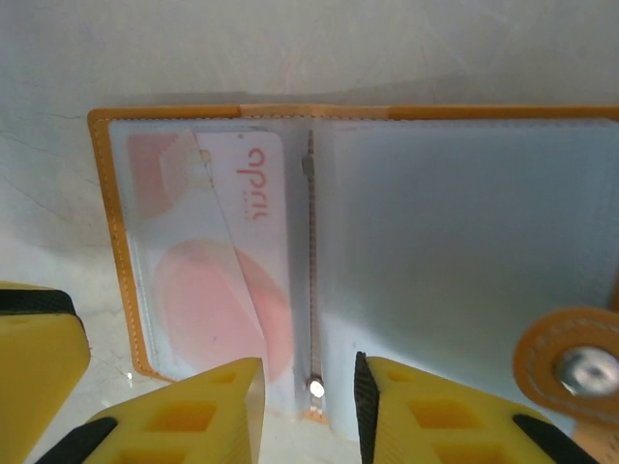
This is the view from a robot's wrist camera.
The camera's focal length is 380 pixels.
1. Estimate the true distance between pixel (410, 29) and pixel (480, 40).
15 millimeters.
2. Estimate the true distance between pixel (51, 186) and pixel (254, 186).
100 millimeters.
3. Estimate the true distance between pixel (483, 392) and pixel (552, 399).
12 millimeters.
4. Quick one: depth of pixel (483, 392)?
70 millimeters.
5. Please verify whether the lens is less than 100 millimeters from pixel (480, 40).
Yes.
